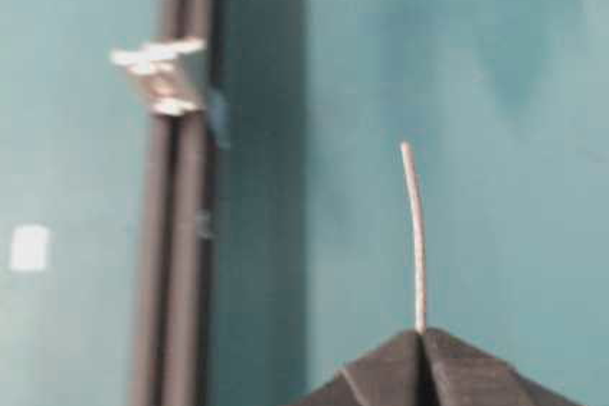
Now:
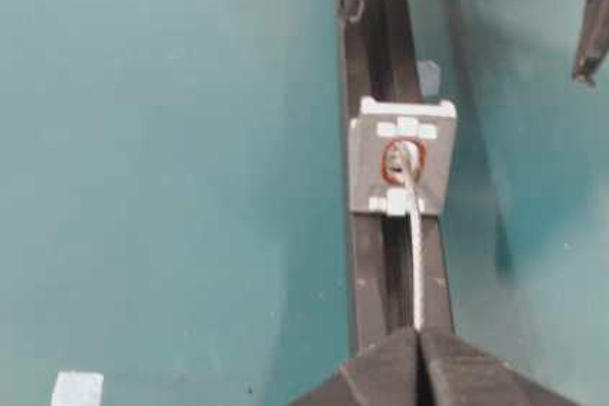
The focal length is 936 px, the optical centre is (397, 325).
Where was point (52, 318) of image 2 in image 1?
[17, 193]
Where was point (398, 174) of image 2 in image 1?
[166, 91]
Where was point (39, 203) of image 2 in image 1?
[9, 112]
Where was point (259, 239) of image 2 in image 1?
[144, 119]
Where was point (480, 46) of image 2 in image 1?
out of view
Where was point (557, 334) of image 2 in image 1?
[334, 166]
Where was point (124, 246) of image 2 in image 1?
[59, 137]
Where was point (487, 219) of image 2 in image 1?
[302, 80]
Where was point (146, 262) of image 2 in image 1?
[72, 147]
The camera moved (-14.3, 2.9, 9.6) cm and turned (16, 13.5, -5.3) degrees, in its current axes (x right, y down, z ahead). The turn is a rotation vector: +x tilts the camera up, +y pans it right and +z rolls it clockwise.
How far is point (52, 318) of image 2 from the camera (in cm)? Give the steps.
Same point in image 1: (17, 193)
Lens distortion: small
With the camera's turn undone = (17, 193) rotated by (-16, -13.5, 5.3) degrees = (-266, 406)
Disparity in x = -266 - 52 = -318 px
Pixels from centre = -266 - 397 = -663 px
Depth = (focal length * move right - pixels from centre * move ahead) / disparity = (936 * (-14.3) - (-663) * 9.6) / (-318) = (-13384.8 - (-6364.8)) / (-318) = -7020 / (-318) = 22.1 cm
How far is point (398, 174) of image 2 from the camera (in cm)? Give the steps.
Same point in image 1: (166, 91)
Lens distortion: small
With the camera's turn undone = (166, 91) rotated by (-16, -13.5, 5.3) degrees = (-63, 317)
Disparity in x = -63 - 398 = -461 px
Pixels from centre = -63 - 397 = -460 px
Depth = (focal length * move right - pixels from centre * move ahead) / disparity = (936 * (-14.3) - (-460) * 9.6) / (-461) = (-13384.8 - (-4416)) / (-461) = -8968.8 / (-461) = 19.5 cm
